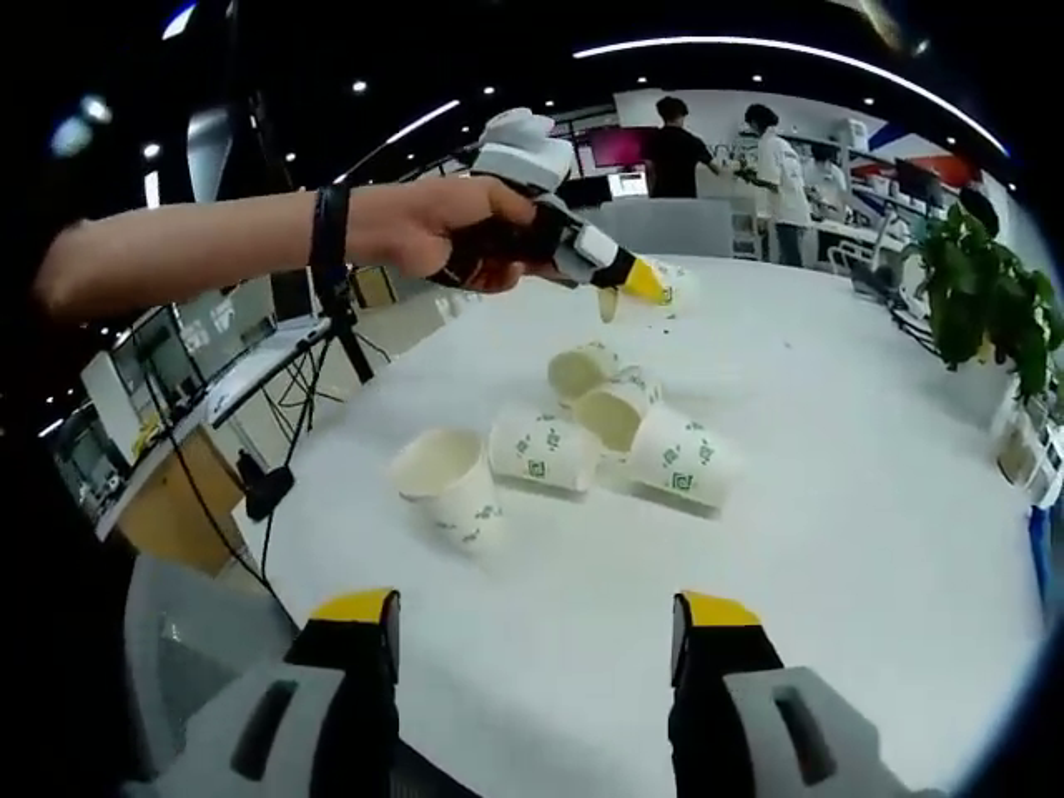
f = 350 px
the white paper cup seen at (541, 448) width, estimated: 58 millimetres
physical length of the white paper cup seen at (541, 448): 94 millimetres
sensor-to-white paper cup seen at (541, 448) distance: 290 millimetres
